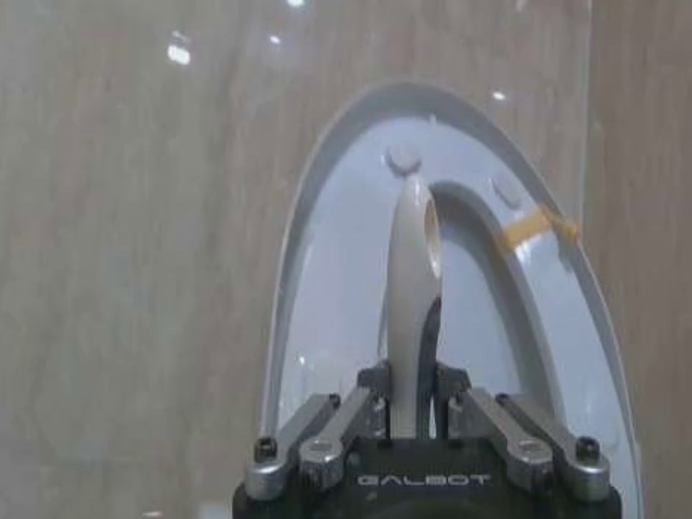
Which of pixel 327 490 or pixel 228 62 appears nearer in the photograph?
pixel 327 490

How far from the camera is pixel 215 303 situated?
66.9 centimetres

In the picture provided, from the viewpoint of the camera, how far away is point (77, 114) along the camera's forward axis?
633mm

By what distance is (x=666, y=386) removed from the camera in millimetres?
742

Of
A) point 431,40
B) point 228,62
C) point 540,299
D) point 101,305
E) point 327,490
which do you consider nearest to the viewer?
point 327,490

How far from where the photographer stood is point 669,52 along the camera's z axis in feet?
2.647

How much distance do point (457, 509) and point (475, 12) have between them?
892mm

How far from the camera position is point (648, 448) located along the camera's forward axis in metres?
0.760

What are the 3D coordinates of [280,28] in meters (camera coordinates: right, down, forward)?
(-0.101, -0.266, 0.743)

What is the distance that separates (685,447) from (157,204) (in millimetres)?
812

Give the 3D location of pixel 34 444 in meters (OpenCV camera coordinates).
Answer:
(-0.343, 0.153, 0.576)

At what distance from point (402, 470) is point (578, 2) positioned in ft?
3.555

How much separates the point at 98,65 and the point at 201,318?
0.913 ft

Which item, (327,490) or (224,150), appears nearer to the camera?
(327,490)

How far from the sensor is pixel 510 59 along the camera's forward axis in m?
0.905

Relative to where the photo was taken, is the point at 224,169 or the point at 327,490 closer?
the point at 327,490

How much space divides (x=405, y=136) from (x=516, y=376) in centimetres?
23.0

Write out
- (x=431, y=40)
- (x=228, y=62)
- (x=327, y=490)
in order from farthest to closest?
(x=431, y=40) → (x=228, y=62) → (x=327, y=490)

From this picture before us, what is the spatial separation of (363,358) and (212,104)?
0.420m

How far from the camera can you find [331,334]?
40.3cm

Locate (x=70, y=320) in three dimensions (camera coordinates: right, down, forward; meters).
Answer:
(-0.323, 0.053, 0.605)

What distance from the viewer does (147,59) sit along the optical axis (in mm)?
670

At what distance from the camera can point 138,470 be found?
0.612 meters
